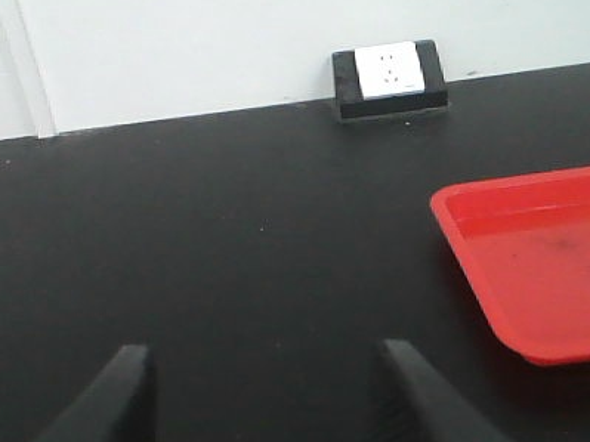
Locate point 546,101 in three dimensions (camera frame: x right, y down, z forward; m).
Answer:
(0.333, -0.159, 0.983)

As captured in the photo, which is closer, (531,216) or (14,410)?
(14,410)

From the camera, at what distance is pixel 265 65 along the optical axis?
1.051 m

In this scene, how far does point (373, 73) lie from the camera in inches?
39.67

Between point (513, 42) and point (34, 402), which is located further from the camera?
point (513, 42)

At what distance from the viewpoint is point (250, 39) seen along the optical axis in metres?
1.030

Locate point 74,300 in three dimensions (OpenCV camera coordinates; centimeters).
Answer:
(-21.2, 7.7, 69.8)

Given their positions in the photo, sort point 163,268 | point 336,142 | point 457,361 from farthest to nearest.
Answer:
point 336,142 > point 163,268 > point 457,361

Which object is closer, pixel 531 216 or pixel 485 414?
pixel 485 414

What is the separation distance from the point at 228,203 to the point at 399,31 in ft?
1.295

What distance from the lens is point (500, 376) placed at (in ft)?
1.820

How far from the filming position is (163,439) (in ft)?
1.758

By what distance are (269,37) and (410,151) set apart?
0.282m

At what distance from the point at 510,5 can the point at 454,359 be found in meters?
0.641

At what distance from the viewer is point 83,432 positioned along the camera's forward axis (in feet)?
0.284

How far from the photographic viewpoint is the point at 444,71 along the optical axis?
1.076 meters

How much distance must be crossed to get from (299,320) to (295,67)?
0.521m

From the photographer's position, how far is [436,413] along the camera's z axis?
0.094 m

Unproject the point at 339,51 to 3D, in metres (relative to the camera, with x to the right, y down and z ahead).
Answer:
(0.064, -0.245, 1.047)

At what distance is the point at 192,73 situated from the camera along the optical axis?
105.0cm

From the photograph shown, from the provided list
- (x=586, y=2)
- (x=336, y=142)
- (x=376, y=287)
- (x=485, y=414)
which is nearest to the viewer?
(x=485, y=414)

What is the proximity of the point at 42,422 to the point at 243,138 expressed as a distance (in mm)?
518

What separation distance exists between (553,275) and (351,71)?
1.539 ft
